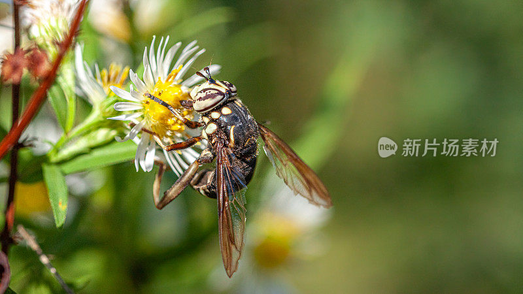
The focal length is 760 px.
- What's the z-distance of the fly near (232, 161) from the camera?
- 7.3 centimetres
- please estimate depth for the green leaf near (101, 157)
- 6.5 centimetres
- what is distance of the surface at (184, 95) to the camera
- 7.1 centimetres
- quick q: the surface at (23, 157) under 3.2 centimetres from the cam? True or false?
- false
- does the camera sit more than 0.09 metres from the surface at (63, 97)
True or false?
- false
